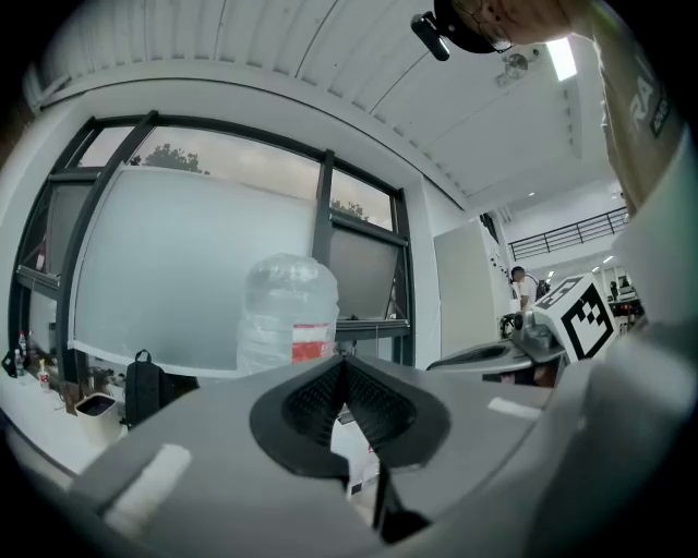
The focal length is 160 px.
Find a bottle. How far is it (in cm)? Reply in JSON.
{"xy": [287, 310], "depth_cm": 34.8}
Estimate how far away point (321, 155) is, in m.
1.297
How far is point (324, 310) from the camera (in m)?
0.410
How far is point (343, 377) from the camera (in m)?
0.098
